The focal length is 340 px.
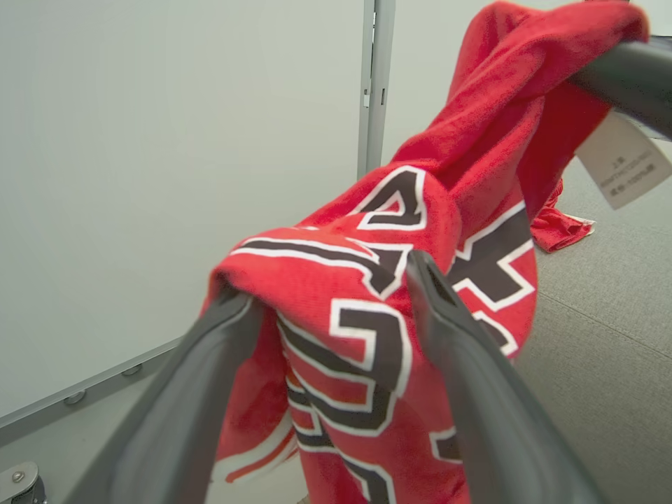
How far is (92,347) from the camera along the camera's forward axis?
576 millimetres

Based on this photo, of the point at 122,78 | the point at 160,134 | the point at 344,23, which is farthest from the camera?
the point at 344,23

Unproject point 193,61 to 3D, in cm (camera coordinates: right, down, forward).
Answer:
(-21.3, -28.6, 48.8)

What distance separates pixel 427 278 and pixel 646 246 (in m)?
0.53

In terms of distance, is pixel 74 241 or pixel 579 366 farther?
pixel 74 241

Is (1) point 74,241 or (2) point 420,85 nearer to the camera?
(1) point 74,241

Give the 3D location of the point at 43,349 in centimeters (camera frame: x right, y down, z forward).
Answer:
(-47.0, 15.8, 52.3)

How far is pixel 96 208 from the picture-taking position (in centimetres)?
48.9

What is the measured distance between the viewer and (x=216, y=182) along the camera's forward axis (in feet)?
1.96

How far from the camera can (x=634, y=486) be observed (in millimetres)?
371

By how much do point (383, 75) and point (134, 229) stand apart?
59.6cm

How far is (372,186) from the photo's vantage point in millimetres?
122

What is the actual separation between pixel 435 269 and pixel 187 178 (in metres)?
0.56

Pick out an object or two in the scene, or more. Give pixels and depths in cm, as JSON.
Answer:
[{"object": "jersey", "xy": [370, 336], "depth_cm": 8.5}]

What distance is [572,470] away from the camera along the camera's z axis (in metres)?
0.05

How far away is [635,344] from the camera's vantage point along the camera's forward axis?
0.36m

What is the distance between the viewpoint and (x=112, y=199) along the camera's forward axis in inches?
19.60
